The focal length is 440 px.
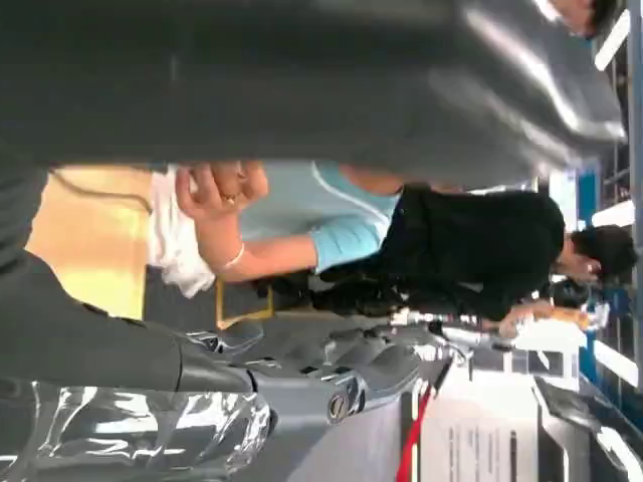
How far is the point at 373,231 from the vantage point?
2.915 feet

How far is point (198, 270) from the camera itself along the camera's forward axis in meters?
0.963

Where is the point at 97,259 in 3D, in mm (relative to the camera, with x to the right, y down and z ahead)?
(-268, 22, 515)

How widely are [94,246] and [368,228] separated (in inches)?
20.57

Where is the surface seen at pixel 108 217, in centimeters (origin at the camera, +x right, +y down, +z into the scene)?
(-26.4, -2.9, 53.1)

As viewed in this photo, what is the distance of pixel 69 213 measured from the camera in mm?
478

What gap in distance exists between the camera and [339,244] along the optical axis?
2.819ft

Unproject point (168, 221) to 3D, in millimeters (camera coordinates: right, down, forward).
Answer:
(-331, -42, 931)

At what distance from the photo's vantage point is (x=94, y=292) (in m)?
0.511

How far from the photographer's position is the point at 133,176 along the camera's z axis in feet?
1.877

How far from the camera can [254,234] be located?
0.927 metres

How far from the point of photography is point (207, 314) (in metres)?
2.093

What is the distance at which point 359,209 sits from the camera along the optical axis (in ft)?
2.885
